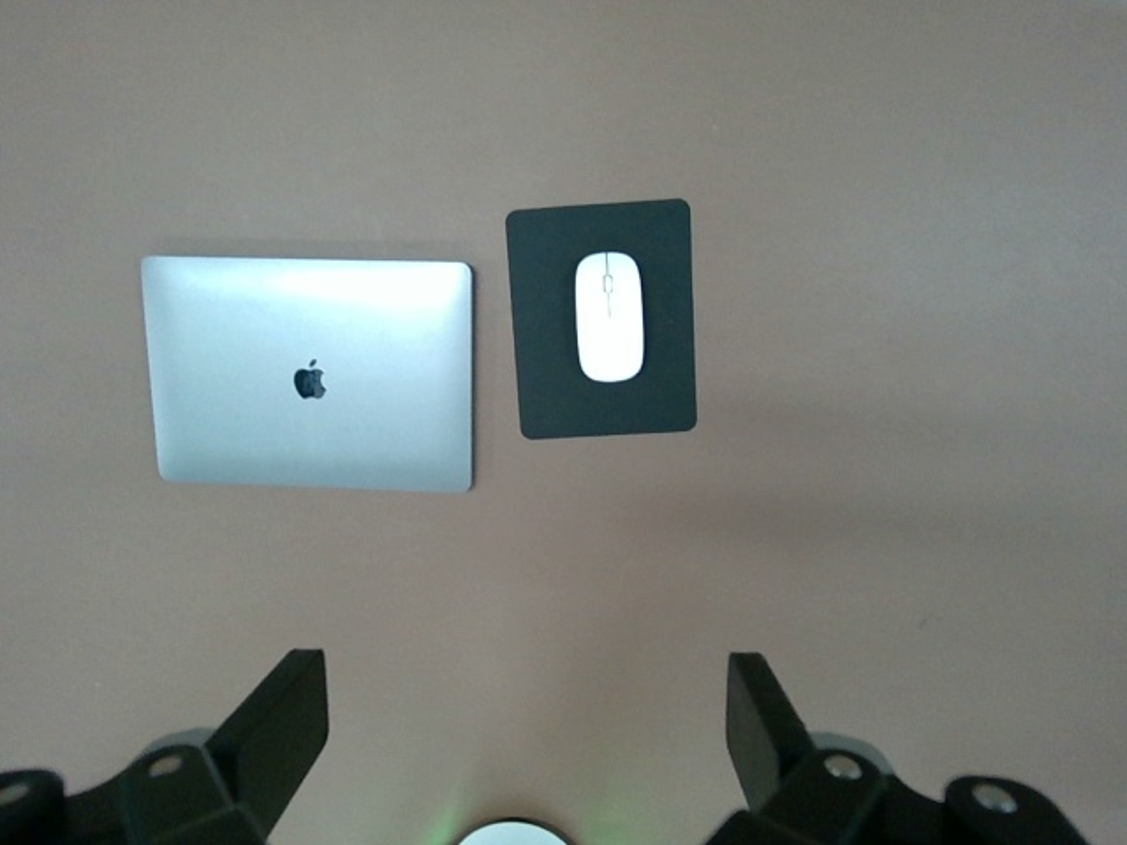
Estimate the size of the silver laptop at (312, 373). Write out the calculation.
Actual size ≈ 30.5 cm
Endpoints: (150, 370), (470, 377)
Size in pixels = √((470 − 150)² + (377 − 370)²) = 320 px
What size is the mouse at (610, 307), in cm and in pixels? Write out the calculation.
Actual size ≈ 11.5 cm
Endpoints: (610, 252), (610, 382)
Size in pixels = 382 − 252 = 130 px
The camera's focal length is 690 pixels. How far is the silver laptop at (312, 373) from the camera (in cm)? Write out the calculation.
Depth = focal length × actual size / size in pixels = 690 × 30.5 / 320 = 65.8 cm
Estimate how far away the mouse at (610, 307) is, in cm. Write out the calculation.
Depth = focal length × actual size / size in pixels = 690 × 11.5 / 130 = 61.0 cm
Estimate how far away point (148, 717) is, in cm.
70.6
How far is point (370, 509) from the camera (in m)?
0.659
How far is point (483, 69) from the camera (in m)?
0.587
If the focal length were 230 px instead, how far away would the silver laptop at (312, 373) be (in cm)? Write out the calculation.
Depth = focal length × actual size / size in pixels = 230 × 30.5 / 320 = 21.9 cm
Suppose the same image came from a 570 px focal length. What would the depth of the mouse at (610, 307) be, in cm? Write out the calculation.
Depth = focal length × actual size / size in pixels = 570 × 11.5 / 130 = 50.4 cm
